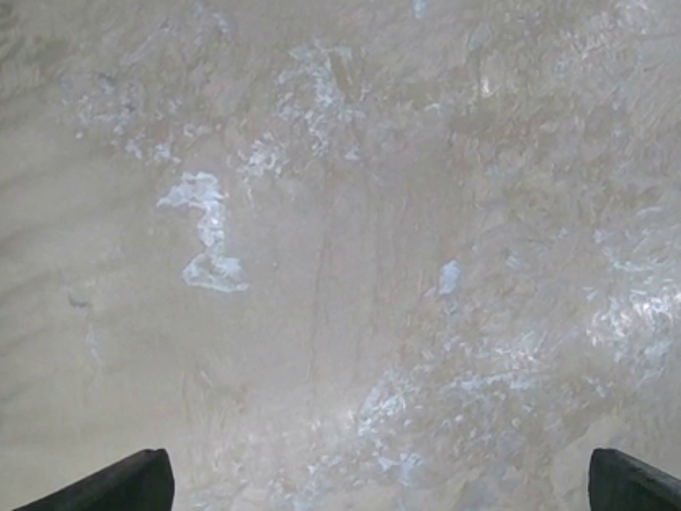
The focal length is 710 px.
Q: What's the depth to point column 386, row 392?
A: It's roughly 34.1 cm from the lens.
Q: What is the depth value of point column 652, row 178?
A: Roughly 28.9 cm from the viewpoint.
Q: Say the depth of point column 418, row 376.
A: It's roughly 33.5 cm from the lens.
